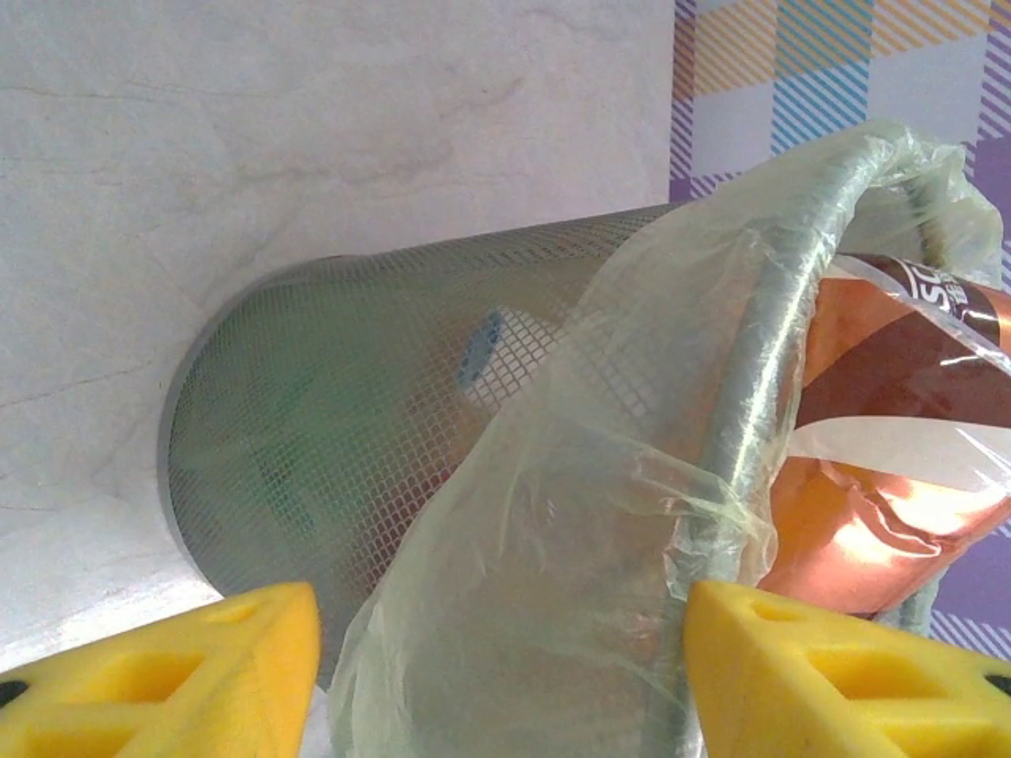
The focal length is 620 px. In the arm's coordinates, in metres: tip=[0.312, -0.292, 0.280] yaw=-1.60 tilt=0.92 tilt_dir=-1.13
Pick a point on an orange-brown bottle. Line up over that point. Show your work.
Orange-brown bottle: at (901, 476)
Going straight down, the gripper lands at: (33, 434)
Offset right in the image ≈ 0.056 m
Offset up in the image ≈ 0.017 m, after correcting for the viewing angle (in raw pixels, the point is below the landing spot)
Image right, in the arm's axes = (cos(yaw), sin(yaw)) = (cos(-1.60), sin(-1.60)) = (-0.029, -1.000)
Image up, in the arm's axes = (-sin(yaw), cos(yaw)) = (1.000, -0.029)
Move = offset right · image right + offset up · image up = 0.056 · (-0.029, -1.000) + 0.017 · (1.000, -0.029) = (0.015, -0.056) m
New position = tip + move = (0.312, -0.292) + (0.015, -0.056) = (0.327, -0.348) m
Distance to move = √(0.015² + (-0.056)²) = 0.058 m
Lined up already (within 0.02 m)? 0.058 ≥ 0.02, so no
